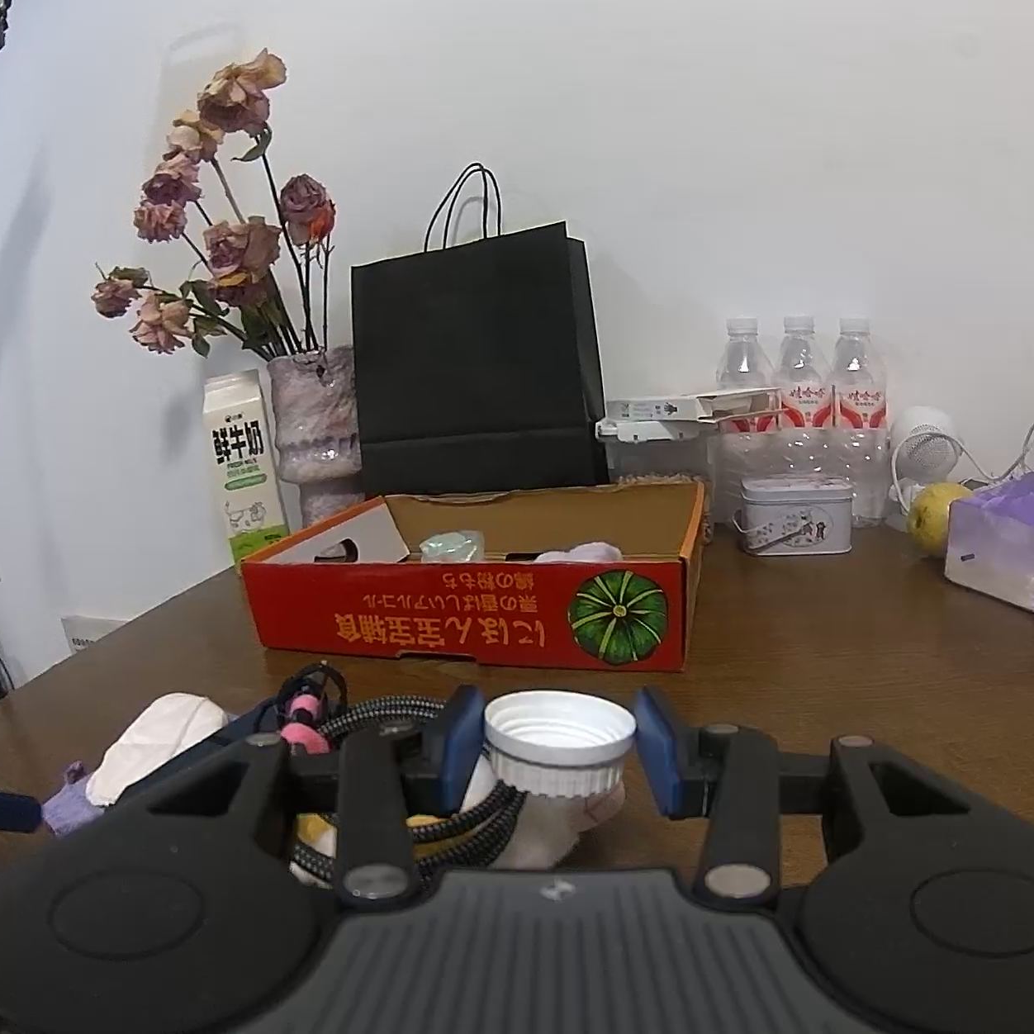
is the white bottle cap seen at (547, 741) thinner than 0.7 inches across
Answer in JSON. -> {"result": false}
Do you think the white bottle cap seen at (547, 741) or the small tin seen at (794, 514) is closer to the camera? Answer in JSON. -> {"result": "white bottle cap"}
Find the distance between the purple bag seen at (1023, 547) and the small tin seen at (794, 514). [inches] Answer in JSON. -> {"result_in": 8.5}
